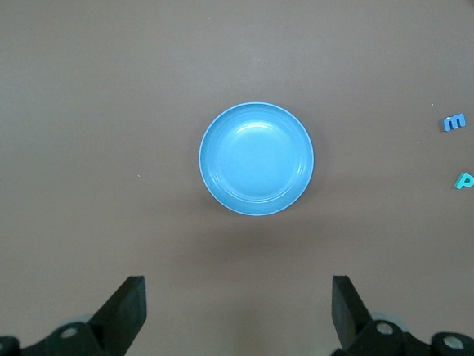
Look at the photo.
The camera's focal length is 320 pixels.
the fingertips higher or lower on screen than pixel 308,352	higher
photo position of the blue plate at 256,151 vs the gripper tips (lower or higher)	higher
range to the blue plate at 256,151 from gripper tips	16 in
